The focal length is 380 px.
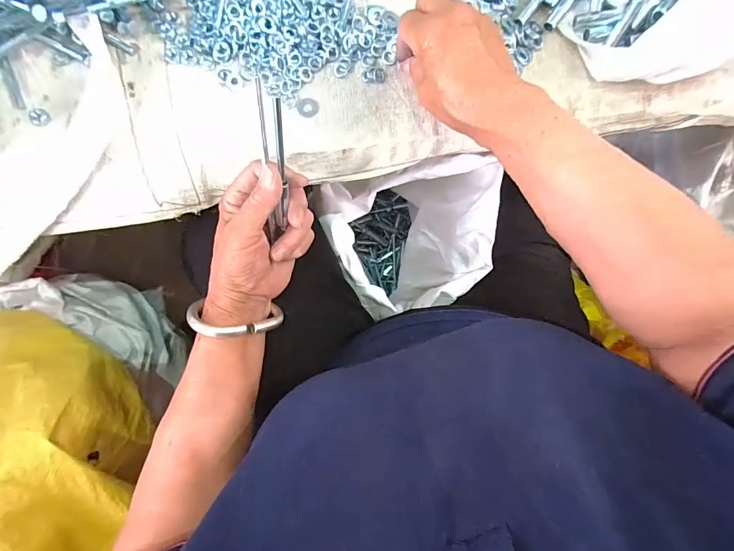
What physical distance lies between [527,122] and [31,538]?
512mm

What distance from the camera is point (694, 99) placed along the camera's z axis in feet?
1.24

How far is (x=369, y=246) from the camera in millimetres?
782

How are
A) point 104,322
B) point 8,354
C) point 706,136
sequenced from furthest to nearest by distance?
1. point 706,136
2. point 104,322
3. point 8,354

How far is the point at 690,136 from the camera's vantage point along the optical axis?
552 mm

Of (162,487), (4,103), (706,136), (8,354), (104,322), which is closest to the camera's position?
(162,487)

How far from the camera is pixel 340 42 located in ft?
1.18

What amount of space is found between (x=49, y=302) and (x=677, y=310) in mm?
642

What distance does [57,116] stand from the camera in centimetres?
34.2

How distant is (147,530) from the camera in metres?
0.27

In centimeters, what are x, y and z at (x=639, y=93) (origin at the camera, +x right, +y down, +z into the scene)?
(26.5, -17.7, 37.1)

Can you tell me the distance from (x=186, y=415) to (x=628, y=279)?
340mm

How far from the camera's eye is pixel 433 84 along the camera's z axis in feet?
1.00

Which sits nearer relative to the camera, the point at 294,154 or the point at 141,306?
the point at 294,154

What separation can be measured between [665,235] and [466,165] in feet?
0.89

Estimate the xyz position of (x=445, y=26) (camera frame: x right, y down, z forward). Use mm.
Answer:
(58, -185, 283)

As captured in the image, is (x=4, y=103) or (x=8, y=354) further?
(x=8, y=354)

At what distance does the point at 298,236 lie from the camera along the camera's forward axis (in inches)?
13.00

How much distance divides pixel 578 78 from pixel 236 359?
0.42 meters

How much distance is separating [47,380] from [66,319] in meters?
0.11

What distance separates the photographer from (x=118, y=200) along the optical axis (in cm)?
34.0

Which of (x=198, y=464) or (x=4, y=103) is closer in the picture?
(x=198, y=464)

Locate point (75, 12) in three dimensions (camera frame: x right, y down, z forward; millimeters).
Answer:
(-259, -233, 338)
